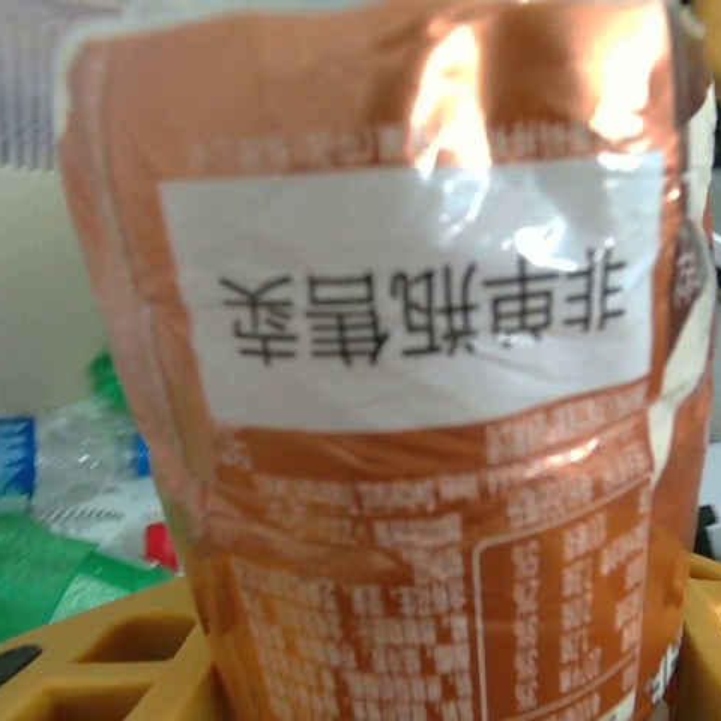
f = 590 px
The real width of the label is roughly 21 millimetres.
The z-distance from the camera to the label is 50 millimetres.
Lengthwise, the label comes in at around 42 millimetres.
